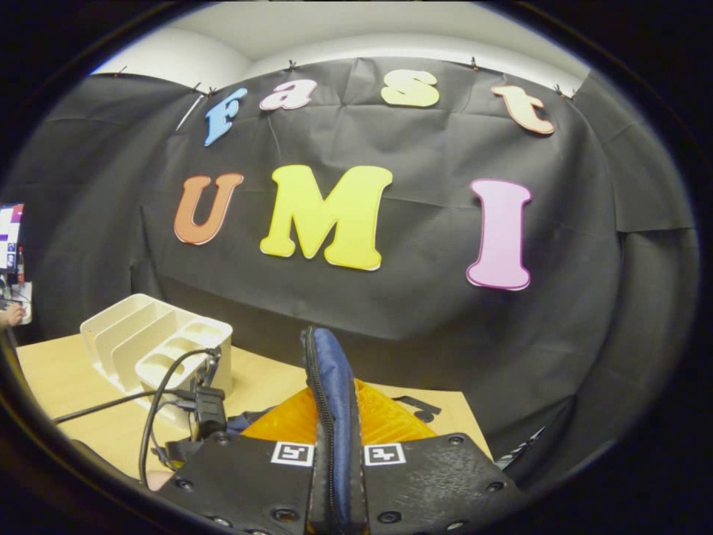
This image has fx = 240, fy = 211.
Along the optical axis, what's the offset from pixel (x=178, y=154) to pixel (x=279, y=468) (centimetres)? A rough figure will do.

Something like -72 centimeters.

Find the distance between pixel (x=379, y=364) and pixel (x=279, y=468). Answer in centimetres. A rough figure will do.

The distance is about 58 centimeters.

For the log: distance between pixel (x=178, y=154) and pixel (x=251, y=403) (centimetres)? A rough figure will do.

That's roughly 116 centimeters.

